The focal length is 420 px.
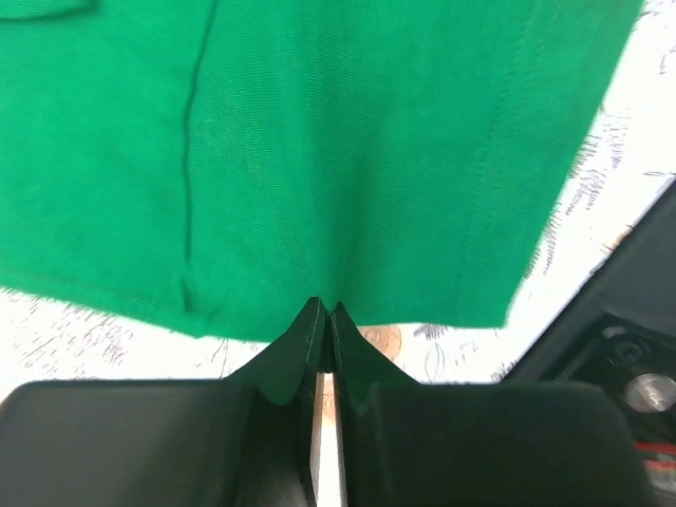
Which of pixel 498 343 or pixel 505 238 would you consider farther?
pixel 498 343

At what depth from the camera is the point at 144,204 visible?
0.161 m

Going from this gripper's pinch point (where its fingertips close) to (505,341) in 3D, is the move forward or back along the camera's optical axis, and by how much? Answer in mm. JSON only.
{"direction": "forward", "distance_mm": 26}

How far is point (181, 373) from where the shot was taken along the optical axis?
20.3 cm

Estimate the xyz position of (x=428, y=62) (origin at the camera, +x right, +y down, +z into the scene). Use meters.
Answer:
(0.030, -0.060, 0.127)

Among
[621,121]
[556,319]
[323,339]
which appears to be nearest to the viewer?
[323,339]

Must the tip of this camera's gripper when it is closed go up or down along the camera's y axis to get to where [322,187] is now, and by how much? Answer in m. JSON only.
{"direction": "up", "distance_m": 0.043}

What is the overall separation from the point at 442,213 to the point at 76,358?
0.188 meters

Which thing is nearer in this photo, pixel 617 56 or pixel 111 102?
pixel 617 56

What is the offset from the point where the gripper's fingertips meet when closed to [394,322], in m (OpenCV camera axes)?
(0.029, 0.010, 0.026)

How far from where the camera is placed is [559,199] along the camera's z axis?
0.145m

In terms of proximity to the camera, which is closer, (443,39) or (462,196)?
(443,39)

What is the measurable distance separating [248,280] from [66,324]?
0.097 meters

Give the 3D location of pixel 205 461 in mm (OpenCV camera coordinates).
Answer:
(-9, 15, 30)

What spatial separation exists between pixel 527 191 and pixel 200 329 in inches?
5.74

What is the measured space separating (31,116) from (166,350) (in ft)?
0.363

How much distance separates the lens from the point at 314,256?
6.37 inches

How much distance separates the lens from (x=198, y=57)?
0.436 ft

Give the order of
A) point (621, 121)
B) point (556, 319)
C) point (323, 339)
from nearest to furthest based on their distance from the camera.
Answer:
1. point (323, 339)
2. point (621, 121)
3. point (556, 319)

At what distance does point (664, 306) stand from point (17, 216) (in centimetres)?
26.2

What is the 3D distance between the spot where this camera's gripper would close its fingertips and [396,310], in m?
0.037

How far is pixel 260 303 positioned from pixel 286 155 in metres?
0.065

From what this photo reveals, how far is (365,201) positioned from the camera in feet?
0.492

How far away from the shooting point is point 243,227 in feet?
0.526

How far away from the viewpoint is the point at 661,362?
171 mm

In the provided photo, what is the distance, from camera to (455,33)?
12.2 centimetres

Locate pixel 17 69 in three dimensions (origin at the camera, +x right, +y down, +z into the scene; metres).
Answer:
(-0.107, -0.064, 0.140)
